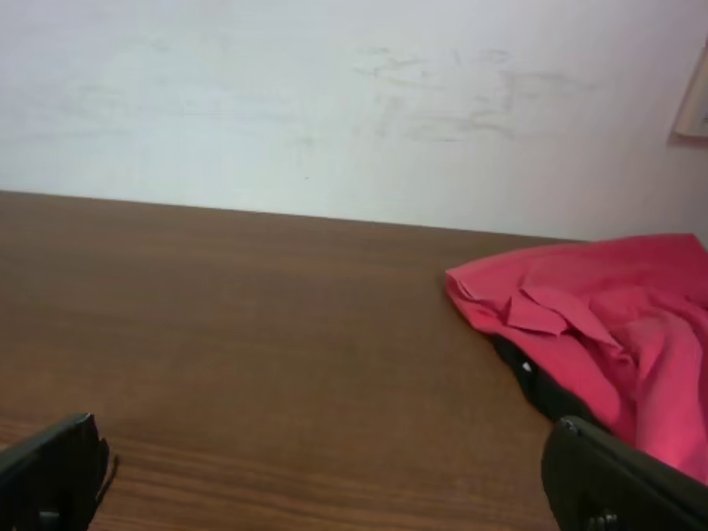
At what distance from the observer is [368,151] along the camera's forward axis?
58.8cm

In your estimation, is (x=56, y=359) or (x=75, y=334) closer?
(x=56, y=359)

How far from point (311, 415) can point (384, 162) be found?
355 mm

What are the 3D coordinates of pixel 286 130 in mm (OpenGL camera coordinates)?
(-82, 165, -580)

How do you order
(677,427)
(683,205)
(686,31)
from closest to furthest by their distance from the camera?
(677,427), (686,31), (683,205)

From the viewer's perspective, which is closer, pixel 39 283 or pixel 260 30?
pixel 39 283

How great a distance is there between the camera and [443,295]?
48.7 cm

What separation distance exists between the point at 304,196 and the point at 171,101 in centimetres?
20.0

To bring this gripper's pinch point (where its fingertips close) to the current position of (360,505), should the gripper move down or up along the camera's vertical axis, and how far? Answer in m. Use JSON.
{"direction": "down", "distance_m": 0.104}

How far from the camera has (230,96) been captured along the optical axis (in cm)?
56.3

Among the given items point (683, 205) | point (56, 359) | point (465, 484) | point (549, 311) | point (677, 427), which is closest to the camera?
point (465, 484)

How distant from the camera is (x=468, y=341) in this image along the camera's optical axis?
423 millimetres

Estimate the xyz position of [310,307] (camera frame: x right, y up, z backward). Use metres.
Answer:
(-0.041, -0.039, -0.449)

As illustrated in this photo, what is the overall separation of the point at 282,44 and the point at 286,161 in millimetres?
135

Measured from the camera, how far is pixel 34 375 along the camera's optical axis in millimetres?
341

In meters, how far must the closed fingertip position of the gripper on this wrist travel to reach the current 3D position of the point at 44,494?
0.048

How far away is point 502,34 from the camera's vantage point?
0.522 metres

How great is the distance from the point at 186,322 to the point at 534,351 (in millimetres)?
294

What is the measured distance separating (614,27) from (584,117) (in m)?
0.093

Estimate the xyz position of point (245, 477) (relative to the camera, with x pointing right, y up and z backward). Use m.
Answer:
(-0.066, -0.128, -0.284)

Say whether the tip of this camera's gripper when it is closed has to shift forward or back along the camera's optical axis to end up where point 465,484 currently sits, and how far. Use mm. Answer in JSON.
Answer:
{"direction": "forward", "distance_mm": 201}

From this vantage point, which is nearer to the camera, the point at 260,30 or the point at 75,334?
the point at 75,334

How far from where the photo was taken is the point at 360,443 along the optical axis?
1.034 ft

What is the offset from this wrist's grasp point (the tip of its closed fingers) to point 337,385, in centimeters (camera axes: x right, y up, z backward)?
(-0.7, -5.6, -26.6)

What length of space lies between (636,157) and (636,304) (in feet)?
0.705

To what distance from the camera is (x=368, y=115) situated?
1.862 ft

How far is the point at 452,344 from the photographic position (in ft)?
1.368
